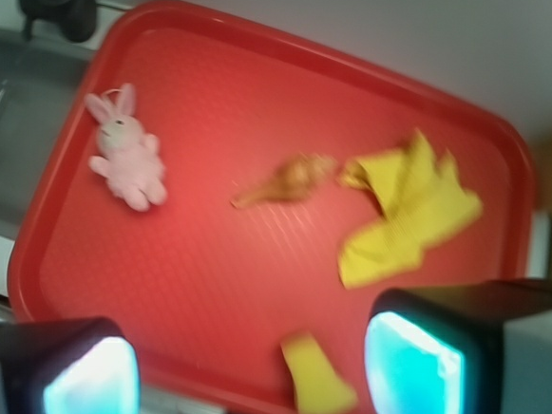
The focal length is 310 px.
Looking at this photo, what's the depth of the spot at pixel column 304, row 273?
~246 mm

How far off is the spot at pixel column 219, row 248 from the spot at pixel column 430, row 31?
~235 mm

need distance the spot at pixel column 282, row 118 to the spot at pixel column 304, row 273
~128 mm

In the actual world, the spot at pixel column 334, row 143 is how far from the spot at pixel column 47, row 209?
~233 mm

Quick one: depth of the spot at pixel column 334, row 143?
~266 mm

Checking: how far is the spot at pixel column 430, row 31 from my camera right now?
~241 mm

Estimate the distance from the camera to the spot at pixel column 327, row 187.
~259 mm

